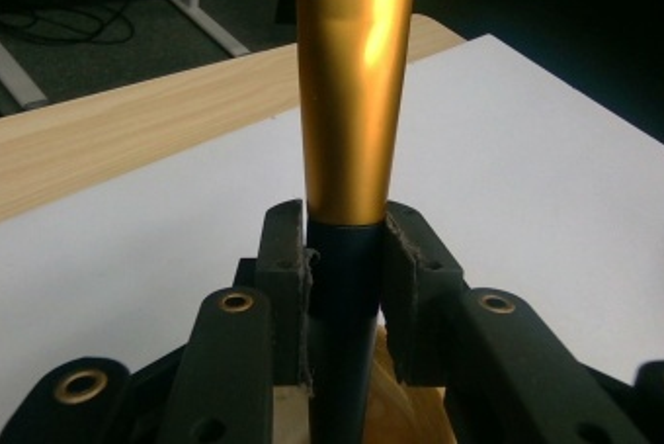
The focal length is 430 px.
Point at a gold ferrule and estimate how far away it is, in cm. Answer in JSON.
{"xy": [352, 10], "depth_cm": 7.4}
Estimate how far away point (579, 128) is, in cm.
44.9
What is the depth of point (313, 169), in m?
0.087
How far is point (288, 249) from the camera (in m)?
0.082
